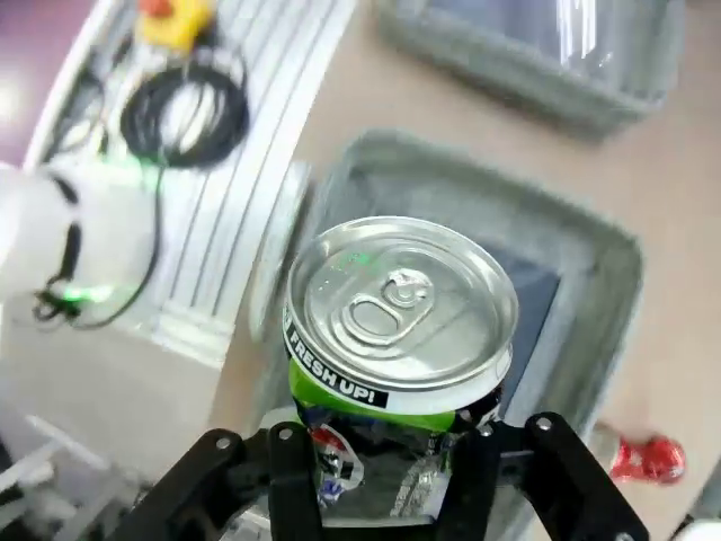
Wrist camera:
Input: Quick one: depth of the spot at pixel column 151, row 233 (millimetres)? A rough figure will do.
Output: 433 millimetres
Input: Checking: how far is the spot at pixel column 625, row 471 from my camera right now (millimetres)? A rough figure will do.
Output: 285 millimetres
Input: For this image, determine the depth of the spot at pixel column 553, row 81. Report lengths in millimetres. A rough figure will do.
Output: 225 millimetres
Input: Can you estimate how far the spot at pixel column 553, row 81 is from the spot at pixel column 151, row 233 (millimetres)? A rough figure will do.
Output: 433 millimetres
